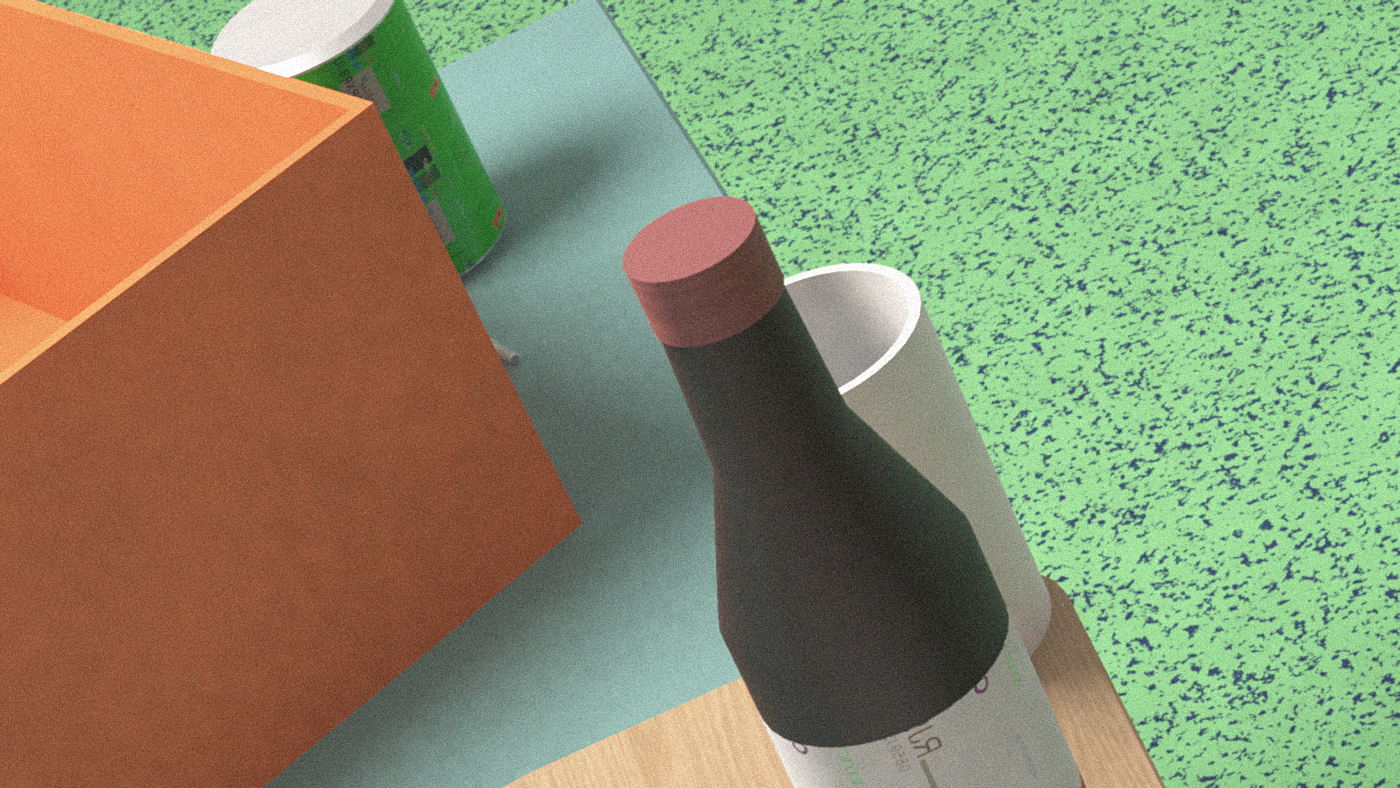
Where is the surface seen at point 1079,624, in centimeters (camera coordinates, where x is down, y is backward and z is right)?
(6.1, -116.1, 10.0)

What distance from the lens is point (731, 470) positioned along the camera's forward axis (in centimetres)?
93.7

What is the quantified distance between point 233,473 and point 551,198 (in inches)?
12.17

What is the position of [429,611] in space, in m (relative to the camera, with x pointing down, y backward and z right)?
(0.070, -1.421, -0.087)

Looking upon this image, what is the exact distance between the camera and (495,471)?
1.425 metres

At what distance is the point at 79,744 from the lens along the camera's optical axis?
1.351 meters

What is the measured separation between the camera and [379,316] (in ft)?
4.541

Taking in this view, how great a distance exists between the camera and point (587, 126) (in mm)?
1679

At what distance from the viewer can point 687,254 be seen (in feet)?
3.002

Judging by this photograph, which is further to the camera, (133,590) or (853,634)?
(133,590)

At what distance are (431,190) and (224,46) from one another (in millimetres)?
91

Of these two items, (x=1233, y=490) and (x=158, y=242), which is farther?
(x=1233, y=490)

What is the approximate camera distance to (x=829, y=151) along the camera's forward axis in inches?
114.34

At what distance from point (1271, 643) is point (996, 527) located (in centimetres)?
117.8

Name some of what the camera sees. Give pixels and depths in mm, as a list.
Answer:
- bottle [835, 543]: 937 mm

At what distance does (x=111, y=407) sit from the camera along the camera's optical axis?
133.2 centimetres

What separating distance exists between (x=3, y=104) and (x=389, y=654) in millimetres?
311

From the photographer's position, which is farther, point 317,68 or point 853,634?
point 317,68
